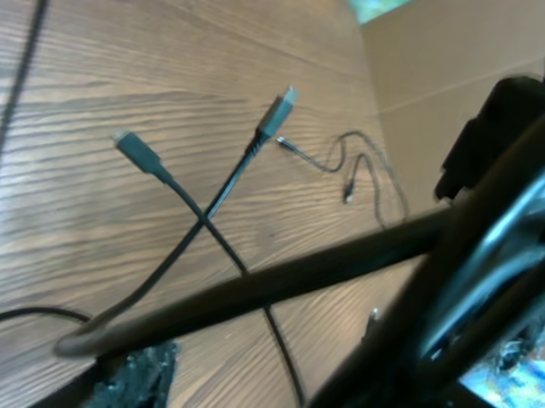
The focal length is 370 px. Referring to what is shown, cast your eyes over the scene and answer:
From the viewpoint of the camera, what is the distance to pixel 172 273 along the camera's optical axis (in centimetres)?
34.2

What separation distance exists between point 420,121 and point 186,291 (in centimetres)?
68.5

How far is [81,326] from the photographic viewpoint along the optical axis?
0.848ft

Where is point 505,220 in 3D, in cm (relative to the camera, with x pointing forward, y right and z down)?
(6.0, 3.9, 0.3)

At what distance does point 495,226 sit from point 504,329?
2.1 centimetres

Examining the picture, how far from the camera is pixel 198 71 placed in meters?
0.412

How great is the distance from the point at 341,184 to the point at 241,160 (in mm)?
272

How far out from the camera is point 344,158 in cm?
67.9

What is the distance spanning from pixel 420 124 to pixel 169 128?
0.642 metres

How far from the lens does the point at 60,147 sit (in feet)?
0.921

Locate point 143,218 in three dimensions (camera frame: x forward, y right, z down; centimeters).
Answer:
(32.8, -11.4, 1.3)

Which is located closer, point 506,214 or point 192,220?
point 506,214

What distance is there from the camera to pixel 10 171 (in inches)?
9.90

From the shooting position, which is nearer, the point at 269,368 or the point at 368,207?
the point at 269,368

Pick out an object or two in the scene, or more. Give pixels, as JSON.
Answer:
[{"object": "blurred cord", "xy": [285, 271]}]

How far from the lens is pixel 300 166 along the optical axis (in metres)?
0.554

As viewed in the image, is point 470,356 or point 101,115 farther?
point 101,115

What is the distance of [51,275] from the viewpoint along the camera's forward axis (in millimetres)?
261
